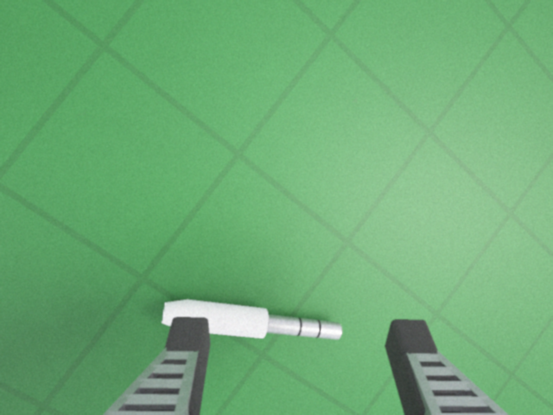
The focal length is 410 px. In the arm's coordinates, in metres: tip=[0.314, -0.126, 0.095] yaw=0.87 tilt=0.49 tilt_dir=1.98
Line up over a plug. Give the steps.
Plug: at (250, 321)
Spot straight below the gripper: (268, 289)
Error right in the image ~ -0.009 m
Error up in the image ~ -0.008 m
Image right, in the arm's axes = (cos(yaw), sin(yaw)) = (cos(0.87), sin(0.87)) = (0.645, 0.764)
Image up, in the arm's axes = (-sin(yaw), cos(yaw)) = (-0.764, 0.645)
Move = error right * image right + error up * image up = -0.009 * (0.645, 0.764) + (-0.008) * (-0.764, 0.645) = (0.000, -0.012) m
Target = tip + move = (0.314, -0.126) + (0.000, -0.012) = (0.314, -0.138) m
Length of the move = sqrt(0.000**2 + (-0.012)**2) = 0.012 m
Lined up before moving (within 0.02 m)? 0.012 < 0.02, so yes
